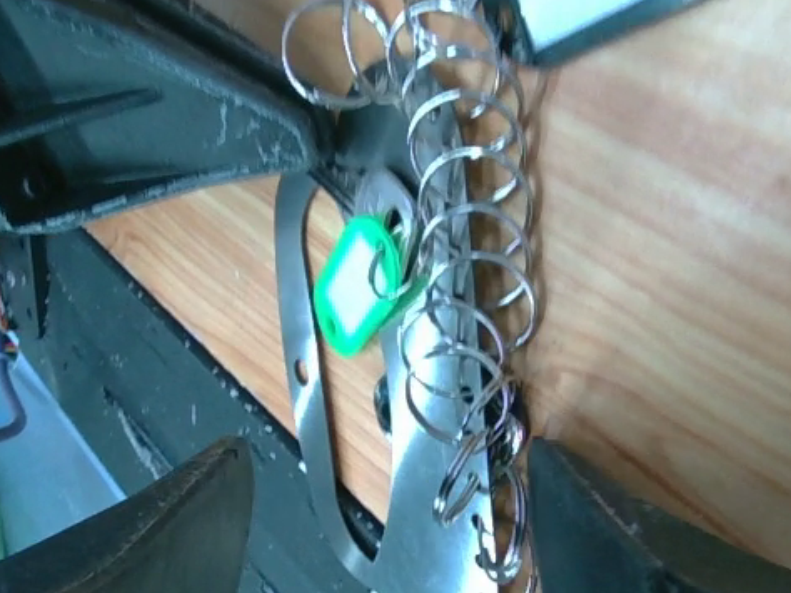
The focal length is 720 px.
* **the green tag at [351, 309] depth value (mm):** 175
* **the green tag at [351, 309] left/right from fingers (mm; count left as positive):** 5
